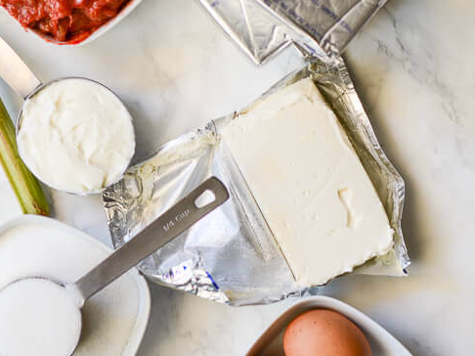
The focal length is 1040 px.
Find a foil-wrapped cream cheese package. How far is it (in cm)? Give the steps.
Pixel: (259, 210)
Edge pixels: (112, 240), (388, 163)
Size in pixels = sqrt((388 - 112)^2 + (240 - 163)^2) = 287 px
Physical size: about 18.2 cm
Depth = focal length * physical size / size in pixels = 1040 * 18.2 / 287 = 66.0 cm
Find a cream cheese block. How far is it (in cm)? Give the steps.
Pixel: (308, 184)
Edge pixels: (265, 98), (351, 268)
Size in pixels = sqrt((351 - 265)^2 + (268 - 98)^2) = 191 px
Physical size: about 11.8 cm
Depth = focal length * physical size / size in pixels = 1040 * 11.8 / 191 = 64.3 cm
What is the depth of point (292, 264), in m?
0.65
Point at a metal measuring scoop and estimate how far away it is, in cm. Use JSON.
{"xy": [67, 298], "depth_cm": 65.3}
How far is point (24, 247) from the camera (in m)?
0.67
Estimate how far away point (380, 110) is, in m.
0.68
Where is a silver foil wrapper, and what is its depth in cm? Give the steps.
Pixel: (240, 224)
Edge pixels: (114, 244), (384, 154)
Size in pixels = sqrt((384 - 114)^2 + (244 - 154)^2) = 285 px
Physical size: about 18.3 cm
Depth = focal length * physical size / size in pixels = 1040 * 18.3 / 285 = 66.8 cm
